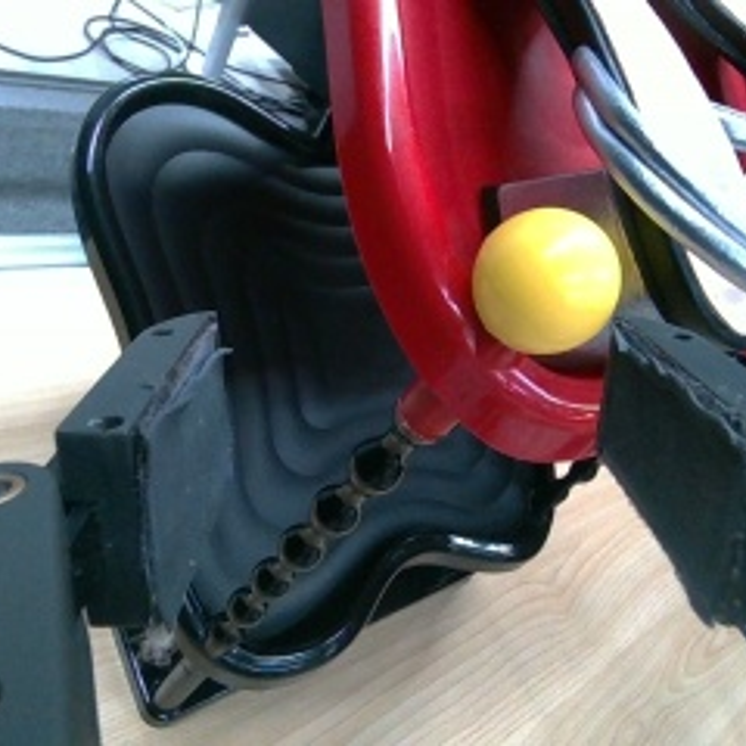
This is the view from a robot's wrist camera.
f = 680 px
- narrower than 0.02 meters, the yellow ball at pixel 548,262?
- no
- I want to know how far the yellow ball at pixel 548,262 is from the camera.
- 14 centimeters
